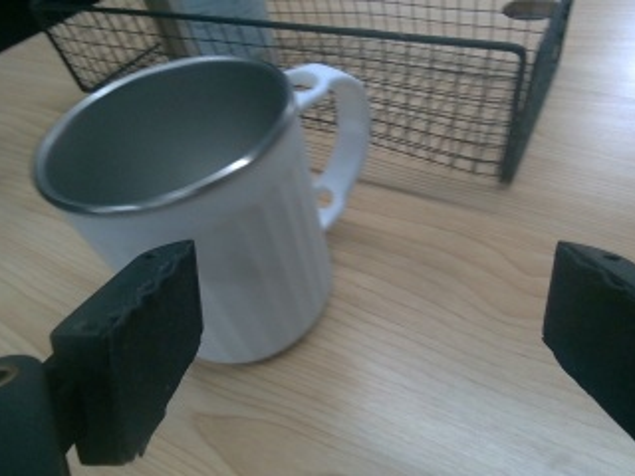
Which one's further back, the spot at (548, 407) or the spot at (606, 278)? Use a full sentence.
Of the two, the spot at (548, 407) and the spot at (606, 278), the farther is the spot at (548, 407).

Does the spot at (258, 177) fall at a range of less than 0.06 m from the camera? Reply YES or NO.
NO.

How far away from the viewer does the spot at (425, 443) sit in m? Use a full sentence.
The spot at (425, 443) sits 0.158 m from the camera.

Depth of the spot at (356, 108) from the viewer in m? Use a full sentence.
Seen from the camera, the spot at (356, 108) lies at a depth of 0.178 m.

Is the gap between the camera and the spot at (362, 92) smaller than 0.3 m? Reply YES or NO.
YES.

